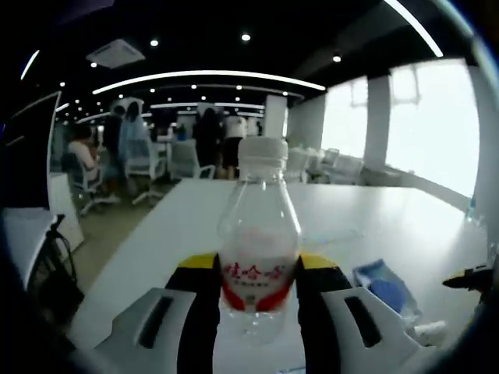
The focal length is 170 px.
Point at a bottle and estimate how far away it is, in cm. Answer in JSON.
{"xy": [259, 226], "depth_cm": 8.5}
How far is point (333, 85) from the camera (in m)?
3.494
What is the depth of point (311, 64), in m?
2.990
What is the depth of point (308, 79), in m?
3.790
